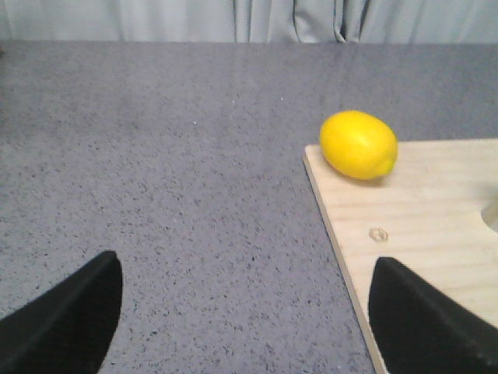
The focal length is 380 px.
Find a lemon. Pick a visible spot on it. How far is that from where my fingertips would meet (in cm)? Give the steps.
Where the fingertips would meet: at (248, 280), depth ≈ 11.6 cm
Lemon: at (359, 144), depth ≈ 38.0 cm
Forward = object depth - fingertip depth = 38.0 - 11.6 = 26.4 cm
Right of the fingertips ≈ 10.9 cm
Down from the fingertips ≈ -6.0 cm
Straight-line distance = √(forward² + right² + down²) = √(26.4² + 10.9² + (-6.0)²) = 29.2 cm
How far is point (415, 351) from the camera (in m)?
0.092
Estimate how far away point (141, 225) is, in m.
0.378
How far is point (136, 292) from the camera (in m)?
0.324
